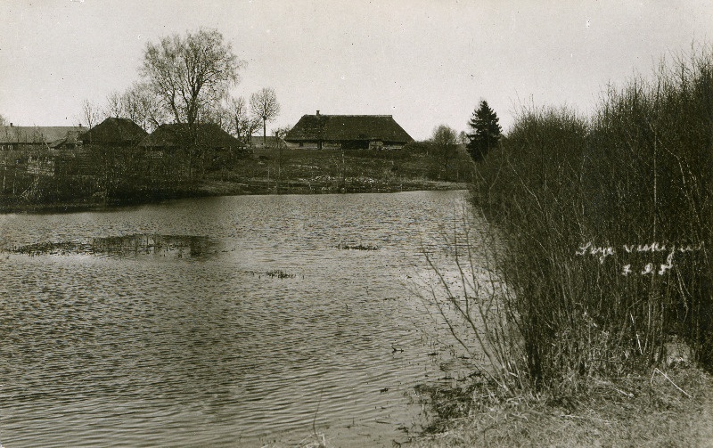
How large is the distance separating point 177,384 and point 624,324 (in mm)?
5799

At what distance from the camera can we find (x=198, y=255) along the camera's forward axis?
21.2m

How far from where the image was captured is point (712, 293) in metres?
7.58

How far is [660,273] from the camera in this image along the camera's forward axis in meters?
7.87

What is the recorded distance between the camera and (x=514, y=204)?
26.4 ft

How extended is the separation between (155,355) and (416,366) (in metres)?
4.06

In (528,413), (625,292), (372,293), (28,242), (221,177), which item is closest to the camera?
(528,413)

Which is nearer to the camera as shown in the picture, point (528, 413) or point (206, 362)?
point (528, 413)

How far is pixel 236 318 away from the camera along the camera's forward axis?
507 inches

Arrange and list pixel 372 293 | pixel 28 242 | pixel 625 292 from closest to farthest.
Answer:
pixel 625 292 → pixel 372 293 → pixel 28 242

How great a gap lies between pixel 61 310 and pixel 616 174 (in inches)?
417

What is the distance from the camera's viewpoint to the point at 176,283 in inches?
643

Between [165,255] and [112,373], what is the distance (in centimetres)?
1187

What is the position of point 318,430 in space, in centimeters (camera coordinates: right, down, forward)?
(-42, 231, 747)

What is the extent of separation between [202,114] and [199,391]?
5045 cm

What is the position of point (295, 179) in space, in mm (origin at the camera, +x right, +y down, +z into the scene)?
(-6124, -4470, 67062)

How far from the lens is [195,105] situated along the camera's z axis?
55750 millimetres

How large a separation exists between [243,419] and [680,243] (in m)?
5.66

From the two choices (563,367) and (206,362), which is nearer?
(563,367)

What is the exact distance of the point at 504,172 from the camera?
1122 centimetres

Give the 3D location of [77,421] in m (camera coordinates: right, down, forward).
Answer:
(-3.29, 2.34, 7.89)

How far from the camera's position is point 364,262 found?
774 inches
